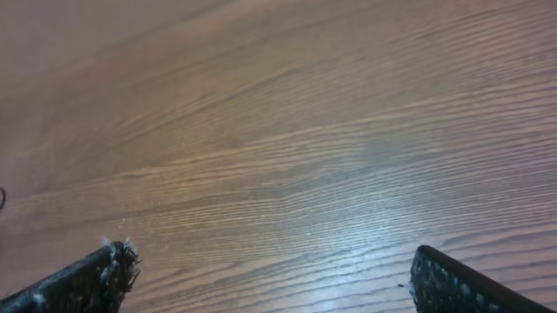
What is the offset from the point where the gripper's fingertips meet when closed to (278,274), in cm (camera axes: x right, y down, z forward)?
(0.3, 9.8, 22.1)

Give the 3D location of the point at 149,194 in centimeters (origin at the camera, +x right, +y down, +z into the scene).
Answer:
(-19.5, 6.0, 43.3)

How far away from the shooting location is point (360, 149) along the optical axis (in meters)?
0.35

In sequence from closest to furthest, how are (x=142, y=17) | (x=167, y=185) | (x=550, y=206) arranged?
1. (x=550, y=206)
2. (x=167, y=185)
3. (x=142, y=17)

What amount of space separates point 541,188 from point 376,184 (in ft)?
0.49

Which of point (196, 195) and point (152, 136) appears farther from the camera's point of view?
point (152, 136)

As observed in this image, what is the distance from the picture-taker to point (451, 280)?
0.07 m

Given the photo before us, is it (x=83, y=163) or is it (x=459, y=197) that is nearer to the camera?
(x=459, y=197)

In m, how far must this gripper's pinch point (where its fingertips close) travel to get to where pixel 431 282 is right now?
0.05

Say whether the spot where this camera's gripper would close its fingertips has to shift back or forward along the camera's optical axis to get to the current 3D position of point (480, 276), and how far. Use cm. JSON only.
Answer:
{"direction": "back", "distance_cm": 2.4}

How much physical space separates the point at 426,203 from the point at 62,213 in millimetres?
559

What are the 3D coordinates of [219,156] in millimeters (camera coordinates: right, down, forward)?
(-83, 1, 420)

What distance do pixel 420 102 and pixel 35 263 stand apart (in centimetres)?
62.2

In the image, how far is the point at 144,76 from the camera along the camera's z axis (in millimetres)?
586

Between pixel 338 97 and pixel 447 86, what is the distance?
13.4cm

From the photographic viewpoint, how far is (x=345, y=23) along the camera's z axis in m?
0.46

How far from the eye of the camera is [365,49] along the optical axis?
0.42 meters

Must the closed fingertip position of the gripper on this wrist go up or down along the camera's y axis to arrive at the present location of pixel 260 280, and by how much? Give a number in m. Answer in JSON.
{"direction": "down", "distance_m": 0.107}

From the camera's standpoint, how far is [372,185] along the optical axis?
0.32m

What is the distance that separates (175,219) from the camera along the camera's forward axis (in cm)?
39.6

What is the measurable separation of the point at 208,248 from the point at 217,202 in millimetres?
61

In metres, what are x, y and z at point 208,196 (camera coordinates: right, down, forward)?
(-0.094, 0.057, 0.394)

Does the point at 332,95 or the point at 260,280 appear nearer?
the point at 260,280

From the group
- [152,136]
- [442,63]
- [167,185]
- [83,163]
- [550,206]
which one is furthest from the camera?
[83,163]

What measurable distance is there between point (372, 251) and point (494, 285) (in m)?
0.24

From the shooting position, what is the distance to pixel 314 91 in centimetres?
41.5

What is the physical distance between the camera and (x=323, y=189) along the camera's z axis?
343mm
